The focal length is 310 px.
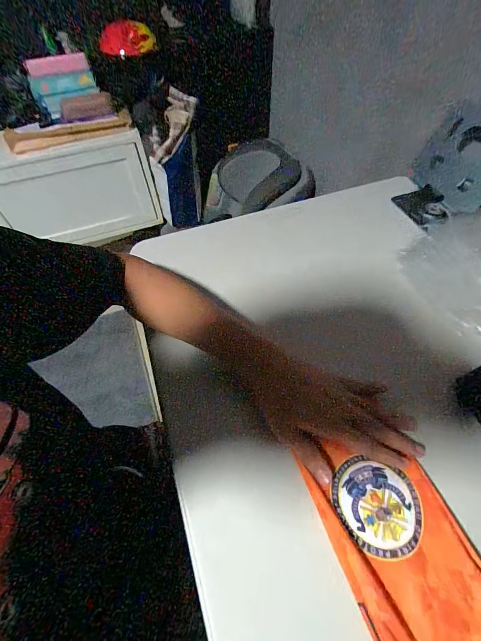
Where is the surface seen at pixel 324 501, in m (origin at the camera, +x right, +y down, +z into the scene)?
(0.084, 0.180, 0.305)

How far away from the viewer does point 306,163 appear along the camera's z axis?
1.019 m

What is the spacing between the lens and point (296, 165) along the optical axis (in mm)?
1035

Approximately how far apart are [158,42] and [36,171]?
557 mm

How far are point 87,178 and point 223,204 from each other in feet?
1.687

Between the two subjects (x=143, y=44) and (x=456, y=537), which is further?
(x=143, y=44)

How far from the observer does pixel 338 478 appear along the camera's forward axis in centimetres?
32.0

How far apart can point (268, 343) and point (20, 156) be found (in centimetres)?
106.3

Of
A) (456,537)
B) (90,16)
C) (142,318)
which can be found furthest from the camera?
(90,16)

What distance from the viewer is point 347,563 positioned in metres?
0.277

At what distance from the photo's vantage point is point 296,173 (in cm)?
105.8

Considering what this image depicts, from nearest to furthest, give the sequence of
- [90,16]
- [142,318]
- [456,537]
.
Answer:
[456,537] → [142,318] → [90,16]

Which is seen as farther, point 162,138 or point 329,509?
point 162,138

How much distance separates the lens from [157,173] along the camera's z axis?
1.096m

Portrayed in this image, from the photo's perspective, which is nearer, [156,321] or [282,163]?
[156,321]

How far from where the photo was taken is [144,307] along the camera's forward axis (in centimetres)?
40.2

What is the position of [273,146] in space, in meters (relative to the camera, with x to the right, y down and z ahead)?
(0.110, -0.573, 1.011)

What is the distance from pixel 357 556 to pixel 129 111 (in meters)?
1.301

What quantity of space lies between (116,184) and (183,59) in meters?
0.444

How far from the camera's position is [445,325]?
1.464 feet

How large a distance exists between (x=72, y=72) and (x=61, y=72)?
0.047 m

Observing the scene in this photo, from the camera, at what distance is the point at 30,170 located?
1003 mm

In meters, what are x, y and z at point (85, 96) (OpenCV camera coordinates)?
(-0.504, -0.729, 1.001)
